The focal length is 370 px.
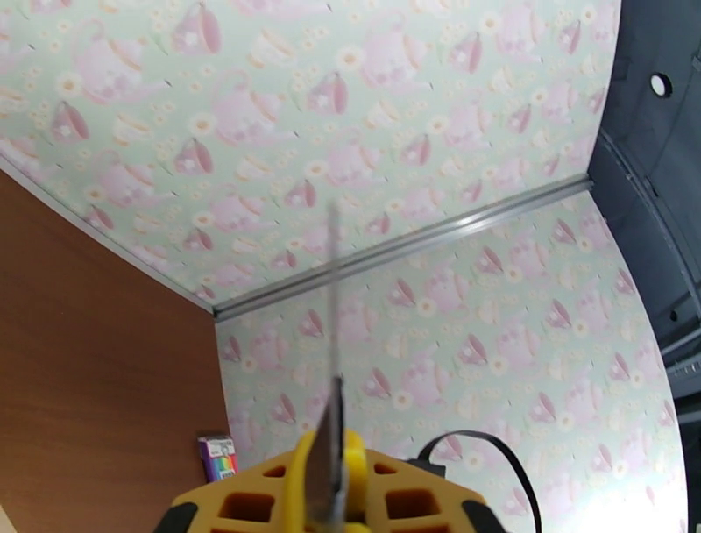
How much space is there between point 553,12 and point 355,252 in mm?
624

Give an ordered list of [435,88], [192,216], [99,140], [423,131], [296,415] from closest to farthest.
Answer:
[99,140] < [435,88] < [423,131] < [192,216] < [296,415]

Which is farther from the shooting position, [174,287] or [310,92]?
[174,287]

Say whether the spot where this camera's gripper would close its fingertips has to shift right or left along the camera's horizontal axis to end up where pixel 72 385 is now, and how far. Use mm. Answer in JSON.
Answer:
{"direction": "left", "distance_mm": 317}

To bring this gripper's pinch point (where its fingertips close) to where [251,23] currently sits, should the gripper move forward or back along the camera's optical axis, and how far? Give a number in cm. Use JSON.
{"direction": "forward", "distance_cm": 22.9}

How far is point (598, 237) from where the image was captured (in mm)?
671

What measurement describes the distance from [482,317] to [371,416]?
294mm

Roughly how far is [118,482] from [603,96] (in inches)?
40.45

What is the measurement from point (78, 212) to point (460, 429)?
0.757 metres

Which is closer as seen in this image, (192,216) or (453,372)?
(192,216)

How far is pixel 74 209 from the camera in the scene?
458mm

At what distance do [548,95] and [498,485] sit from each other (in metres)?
0.704

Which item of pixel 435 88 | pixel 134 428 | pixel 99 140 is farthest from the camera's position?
pixel 435 88

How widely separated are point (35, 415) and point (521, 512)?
2.532 feet

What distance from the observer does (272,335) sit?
804mm

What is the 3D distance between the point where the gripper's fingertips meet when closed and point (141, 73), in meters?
0.424

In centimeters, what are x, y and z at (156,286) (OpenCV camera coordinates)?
(-31.3, 1.7, 60.8)

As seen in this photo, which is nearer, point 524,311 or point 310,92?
point 310,92

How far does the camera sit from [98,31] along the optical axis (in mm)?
255

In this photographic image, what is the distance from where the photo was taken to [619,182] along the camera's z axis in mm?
2361

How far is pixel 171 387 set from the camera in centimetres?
54.5

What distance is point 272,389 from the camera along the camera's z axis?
2.469 feet

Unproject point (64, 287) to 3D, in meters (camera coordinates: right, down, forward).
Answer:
(-0.349, 0.015, 0.385)

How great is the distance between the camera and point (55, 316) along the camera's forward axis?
0.356 m

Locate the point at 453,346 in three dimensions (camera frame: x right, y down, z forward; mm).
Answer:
(238, 137, 687)

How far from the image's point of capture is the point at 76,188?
1.404 ft

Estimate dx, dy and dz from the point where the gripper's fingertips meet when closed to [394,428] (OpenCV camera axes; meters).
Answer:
(0.117, 0.239, 0.564)
